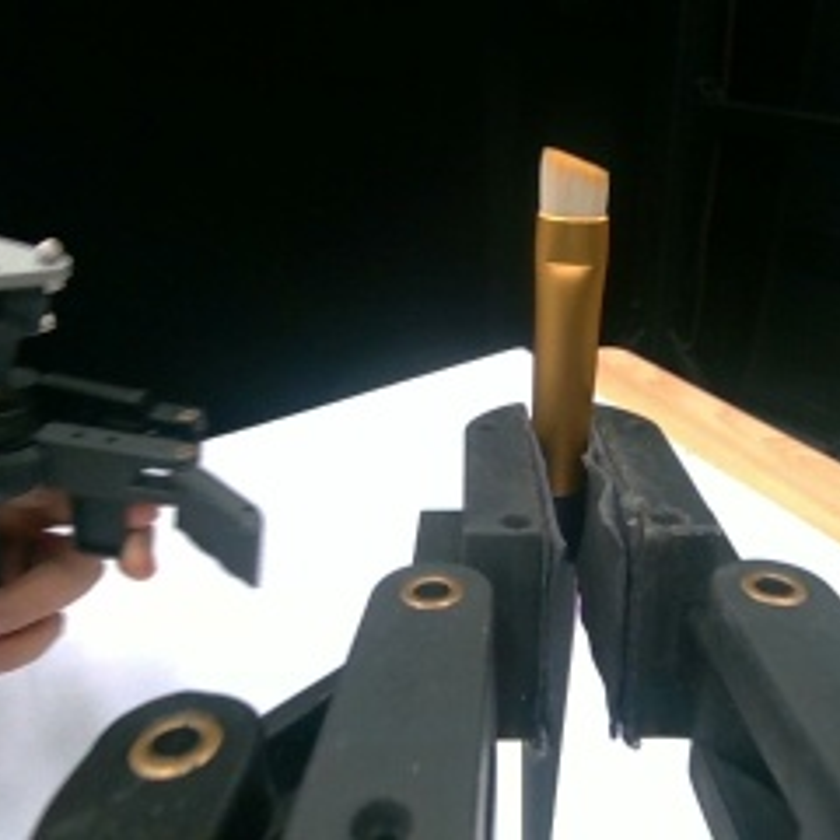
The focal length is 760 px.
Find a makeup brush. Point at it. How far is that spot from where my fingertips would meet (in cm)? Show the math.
Where the fingertips would meet: at (549, 463), depth ≈ 11.2 cm
Makeup brush: at (565, 278), depth ≈ 9.4 cm
Ahead = object depth - fingertip depth = 9.4 - 11.2 = -1.8 cm
Right of the fingertips ≈ 0.1 cm
Down from the fingertips ≈ -2.4 cm
Total distance = sqrt(ahead^2 + right^2 + down^2) = sqrt((-1.8)^2 + 0.1^2 + (-2.4)^2) = 3.0 cm
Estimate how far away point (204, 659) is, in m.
0.364
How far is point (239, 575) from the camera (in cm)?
23.8
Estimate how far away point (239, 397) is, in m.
1.183
